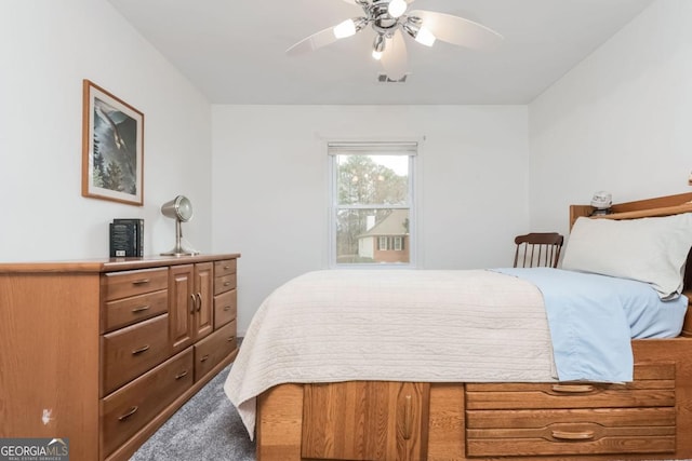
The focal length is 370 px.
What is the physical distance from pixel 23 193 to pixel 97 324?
2.36 feet

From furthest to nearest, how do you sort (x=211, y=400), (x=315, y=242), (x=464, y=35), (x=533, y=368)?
(x=315, y=242) → (x=211, y=400) → (x=464, y=35) → (x=533, y=368)

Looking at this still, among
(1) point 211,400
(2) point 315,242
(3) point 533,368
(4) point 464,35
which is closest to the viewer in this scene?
(3) point 533,368

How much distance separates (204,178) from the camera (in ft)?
11.7

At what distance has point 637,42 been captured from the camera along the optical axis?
232 centimetres

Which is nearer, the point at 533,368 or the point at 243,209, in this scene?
the point at 533,368

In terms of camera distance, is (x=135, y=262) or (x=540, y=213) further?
(x=540, y=213)

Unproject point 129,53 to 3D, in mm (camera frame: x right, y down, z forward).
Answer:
(-1396, -1142, 2387)

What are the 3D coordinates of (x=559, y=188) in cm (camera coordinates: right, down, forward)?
(186, -37, 323)

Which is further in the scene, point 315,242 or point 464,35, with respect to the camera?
point 315,242

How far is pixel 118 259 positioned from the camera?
185cm

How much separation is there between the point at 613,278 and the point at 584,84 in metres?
1.80

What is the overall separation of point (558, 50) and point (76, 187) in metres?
3.23

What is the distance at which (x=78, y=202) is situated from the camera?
6.38ft

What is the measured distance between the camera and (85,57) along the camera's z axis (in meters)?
2.00

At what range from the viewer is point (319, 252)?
3.74 m

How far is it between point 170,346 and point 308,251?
1911 mm

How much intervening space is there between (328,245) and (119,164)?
2.00 m

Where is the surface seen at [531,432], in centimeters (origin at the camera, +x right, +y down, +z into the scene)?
(75, 81, 149)

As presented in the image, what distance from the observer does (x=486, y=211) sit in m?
3.75

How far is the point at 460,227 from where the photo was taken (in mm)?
3752

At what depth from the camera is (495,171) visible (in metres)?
3.75

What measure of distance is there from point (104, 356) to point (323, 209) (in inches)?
99.0
